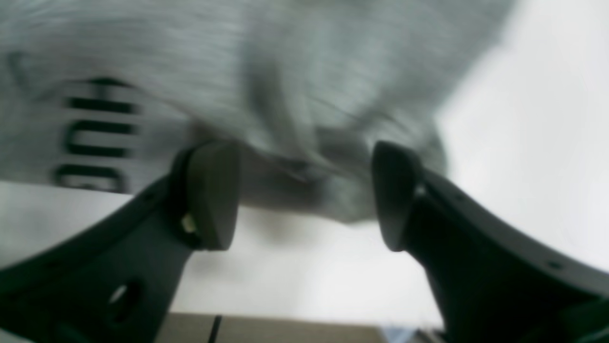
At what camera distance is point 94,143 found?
5.71 inches

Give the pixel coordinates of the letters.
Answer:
[102,126]

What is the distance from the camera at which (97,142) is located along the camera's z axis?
0.14 m

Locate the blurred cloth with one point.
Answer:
[309,72]

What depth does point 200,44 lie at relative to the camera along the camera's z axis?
13.6 cm
